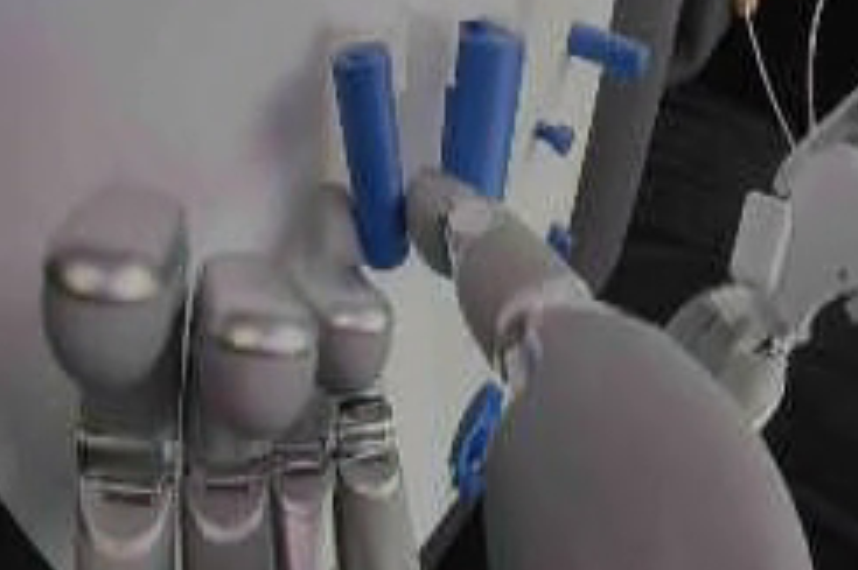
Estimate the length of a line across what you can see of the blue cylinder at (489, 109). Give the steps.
Real size ~ 2.5 cm
Edges: (445, 102), (518, 114)
Apparent size = sqrt((518 - 445)**2 + (114 - 102)**2) = 74 px
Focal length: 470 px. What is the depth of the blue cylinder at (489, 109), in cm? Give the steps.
Depth = focal length * real size / apparent size = 470 * 2.5 / 74 = 15.9 cm
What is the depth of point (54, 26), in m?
0.068
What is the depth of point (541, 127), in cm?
23.8
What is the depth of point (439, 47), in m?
0.157
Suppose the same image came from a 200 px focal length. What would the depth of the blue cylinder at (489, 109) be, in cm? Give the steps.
Depth = focal length * real size / apparent size = 200 * 2.5 / 74 = 6.8 cm
